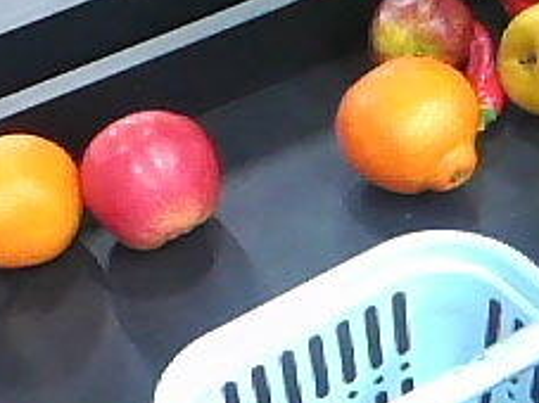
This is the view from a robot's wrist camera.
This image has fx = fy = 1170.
Poking the bright red apple at [150, 169] so it moves toward the image's vertical centre line: left or right side? left
If you cut the picture in two and binned the half with the basket at [435, 347], which half, right or left, did you bin? right
